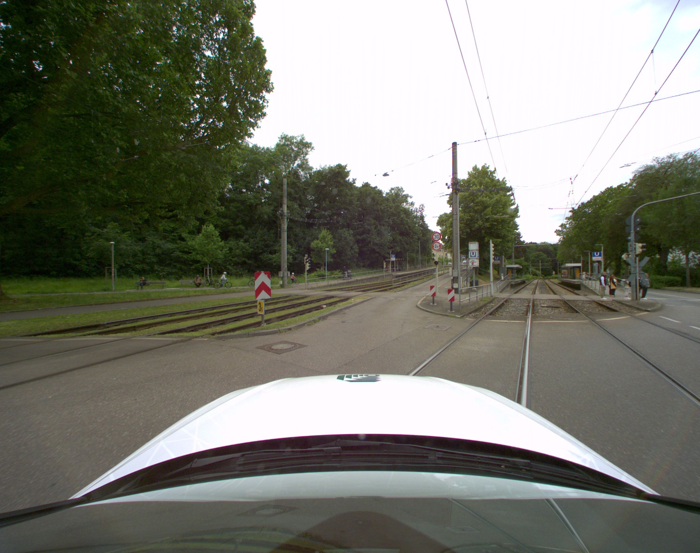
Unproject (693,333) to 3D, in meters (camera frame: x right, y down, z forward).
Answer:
(8.68, 1.48, 6.71)

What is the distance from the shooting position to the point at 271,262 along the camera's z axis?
1528 inches

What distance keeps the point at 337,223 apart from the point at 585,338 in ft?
127

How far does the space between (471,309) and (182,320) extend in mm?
11483

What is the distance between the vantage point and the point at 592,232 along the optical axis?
171ft

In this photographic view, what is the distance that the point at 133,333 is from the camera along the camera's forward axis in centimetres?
705

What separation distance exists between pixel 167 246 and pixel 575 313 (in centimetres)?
3963

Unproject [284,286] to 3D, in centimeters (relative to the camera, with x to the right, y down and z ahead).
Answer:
(-693, 111, 2591)

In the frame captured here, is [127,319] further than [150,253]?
No

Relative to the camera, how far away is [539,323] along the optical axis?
8319mm

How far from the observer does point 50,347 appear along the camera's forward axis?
5644mm

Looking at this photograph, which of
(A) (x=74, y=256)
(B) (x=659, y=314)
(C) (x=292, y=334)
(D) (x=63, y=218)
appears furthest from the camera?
(A) (x=74, y=256)

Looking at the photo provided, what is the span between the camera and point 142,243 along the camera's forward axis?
32.8 metres

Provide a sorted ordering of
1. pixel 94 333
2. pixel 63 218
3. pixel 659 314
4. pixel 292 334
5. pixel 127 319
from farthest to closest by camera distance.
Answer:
1. pixel 63 218
2. pixel 659 314
3. pixel 127 319
4. pixel 94 333
5. pixel 292 334

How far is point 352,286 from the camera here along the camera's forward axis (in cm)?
3114

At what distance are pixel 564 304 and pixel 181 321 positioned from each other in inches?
768

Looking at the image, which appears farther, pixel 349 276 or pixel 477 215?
pixel 349 276

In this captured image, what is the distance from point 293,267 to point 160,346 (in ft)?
114

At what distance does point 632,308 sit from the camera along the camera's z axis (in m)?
12.3

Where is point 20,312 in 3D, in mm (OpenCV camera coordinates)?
(-14097, 1560, 11025)

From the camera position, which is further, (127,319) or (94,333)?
(127,319)

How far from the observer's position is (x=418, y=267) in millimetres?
63537

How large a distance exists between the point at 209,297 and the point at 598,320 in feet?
66.0
